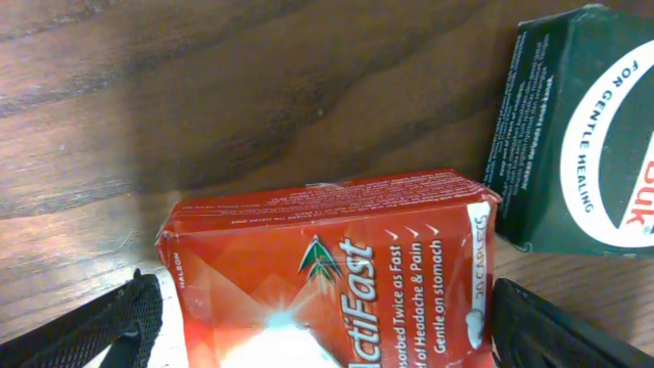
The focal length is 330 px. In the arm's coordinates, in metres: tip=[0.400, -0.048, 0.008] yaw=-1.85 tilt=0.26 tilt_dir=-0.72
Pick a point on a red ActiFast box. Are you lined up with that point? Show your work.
Red ActiFast box: at (327, 255)
Going straight down, the gripper lands at: (323, 304)
Error right in the picture: about -0.001 m
Error up in the picture: about 0.021 m
Picture right, in the arm's axes = (cos(yaw), sin(yaw)) = (cos(-1.85), sin(-1.85)) = (-0.276, -0.961)
Picture up, in the arm's axes = (-sin(yaw), cos(yaw)) = (0.961, -0.276)
Move = error right * picture right + error up * picture up = -0.001 * (-0.276, -0.961) + 0.021 * (0.961, -0.276) = (0.020, -0.005) m
New position = tip + move = (0.400, -0.048) + (0.020, -0.005) = (0.420, -0.053) m
Distance to move = sqrt(0.020^2 + (-0.005)^2) = 0.021 m
Lined up (within 0.02 m)? 0.021 >= 0.02, so no
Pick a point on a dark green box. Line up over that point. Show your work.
Dark green box: at (582, 133)
Going straight down, the gripper lands at: (323, 304)
Error right in the picture: about 0.064 m
Error up in the picture: about 0.050 m
Picture right, in the arm's axes = (cos(yaw), sin(yaw)) = (cos(-1.85), sin(-1.85)) = (-0.276, -0.961)
Picture up, in the arm's axes = (-sin(yaw), cos(yaw)) = (0.961, -0.276)
Move = error right * picture right + error up * picture up = 0.064 * (-0.276, -0.961) + 0.050 * (0.961, -0.276) = (0.030, -0.075) m
New position = tip + move = (0.400, -0.048) + (0.030, -0.075) = (0.430, -0.123) m
Distance to move = sqrt(0.030^2 + (-0.075)^2) = 0.081 m
Lined up before moving (within 0.02 m)? 0.081 >= 0.02, so no
